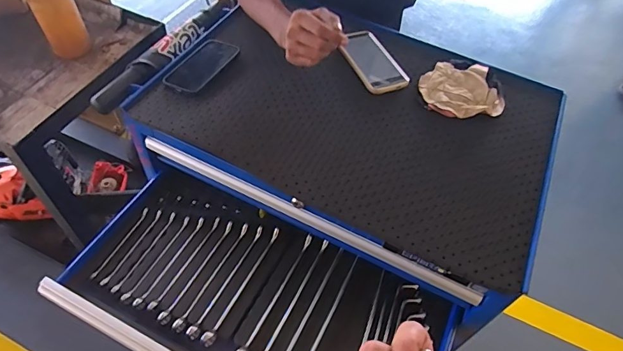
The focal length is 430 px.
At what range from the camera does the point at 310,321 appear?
68.5 cm

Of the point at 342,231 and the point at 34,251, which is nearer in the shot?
the point at 342,231

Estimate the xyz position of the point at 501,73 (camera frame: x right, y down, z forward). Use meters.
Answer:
(0.365, -0.197, 0.830)

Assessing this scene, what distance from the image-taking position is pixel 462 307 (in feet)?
2.306

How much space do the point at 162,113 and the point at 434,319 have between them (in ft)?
1.839

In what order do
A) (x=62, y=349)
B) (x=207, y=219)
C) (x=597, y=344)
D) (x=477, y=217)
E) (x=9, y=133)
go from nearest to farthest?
(x=477, y=217) → (x=207, y=219) → (x=9, y=133) → (x=62, y=349) → (x=597, y=344)

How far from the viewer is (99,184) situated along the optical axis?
166.3 cm

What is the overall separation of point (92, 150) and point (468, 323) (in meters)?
1.779

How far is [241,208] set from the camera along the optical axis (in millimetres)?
814

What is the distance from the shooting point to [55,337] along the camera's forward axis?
155.4 centimetres

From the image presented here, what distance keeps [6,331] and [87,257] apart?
3.802ft

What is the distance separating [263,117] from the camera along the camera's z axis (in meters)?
0.714

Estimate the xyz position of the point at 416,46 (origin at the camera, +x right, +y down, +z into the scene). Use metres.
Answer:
(0.216, -0.265, 0.885)

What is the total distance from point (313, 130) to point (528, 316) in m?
1.845

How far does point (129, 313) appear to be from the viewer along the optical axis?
68.1cm

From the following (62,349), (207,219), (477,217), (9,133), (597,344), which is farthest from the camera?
(597,344)

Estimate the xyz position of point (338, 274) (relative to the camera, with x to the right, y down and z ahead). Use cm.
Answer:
(4.6, 16.9, 73.8)

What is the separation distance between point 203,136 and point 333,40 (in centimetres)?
25.8

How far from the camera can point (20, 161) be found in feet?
2.750

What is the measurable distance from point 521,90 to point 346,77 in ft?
1.090

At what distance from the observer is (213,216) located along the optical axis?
0.792 meters

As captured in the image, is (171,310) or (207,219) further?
(207,219)

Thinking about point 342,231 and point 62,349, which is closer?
point 342,231
